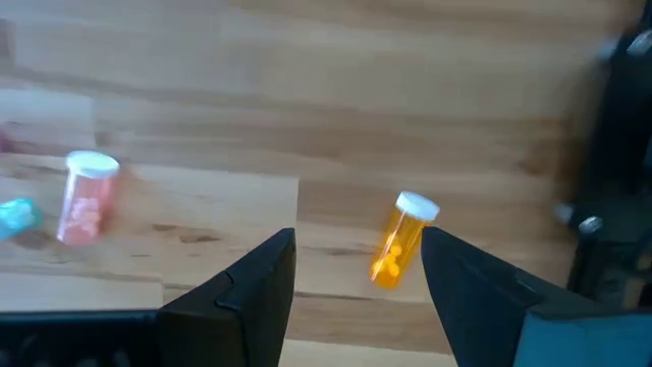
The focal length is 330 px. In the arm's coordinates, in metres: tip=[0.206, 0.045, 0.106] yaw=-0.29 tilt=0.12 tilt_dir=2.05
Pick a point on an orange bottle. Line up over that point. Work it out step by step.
Orange bottle: at (402, 240)
Where the gripper would land: (364, 162)
Offset right in the image ≈ 0.029 m
Offset up in the image ≈ -0.055 m
Image right, in the arm's axes = (cos(yaw), sin(yaw)) = (cos(-0.29), sin(-0.29)) = (0.958, -0.286)
Image up, in the arm's axes = (-sin(yaw), cos(yaw)) = (0.286, 0.958)
Move = offset right · image right + offset up · image up = 0.029 · (0.958, -0.286) + (-0.055) · (0.286, 0.958) = (0.012, -0.061) m
New position = tip + move = (0.206, 0.045) + (0.012, -0.061) = (0.218, -0.016) m
Distance to move = √(0.012² + (-0.061)²) = 0.062 m
Already lined up (within 0.02 m)? 0.062 ≥ 0.02, so no
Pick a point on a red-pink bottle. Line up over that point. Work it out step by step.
Red-pink bottle: at (85, 199)
Where the gripper would land: (364, 162)
Offset right in the image ≈ -0.204 m
Offset up in the image ≈ -0.029 m
Image right, in the arm's axes = (cos(yaw), sin(yaw)) = (cos(-0.29), sin(-0.29)) = (0.958, -0.286)
Image up, in the arm's axes = (-sin(yaw), cos(yaw)) = (0.286, 0.958)
Move = offset right · image right + offset up · image up = -0.204 · (0.958, -0.286) + (-0.029) · (0.286, 0.958) = (-0.204, 0.031) m
New position = tip + move = (0.206, 0.045) + (-0.204, 0.031) = (0.002, 0.076) m
Distance to move = √((-0.204)² + 0.031²) = 0.206 m
Already lined up (within 0.02 m)? 0.206 ≥ 0.02, so no
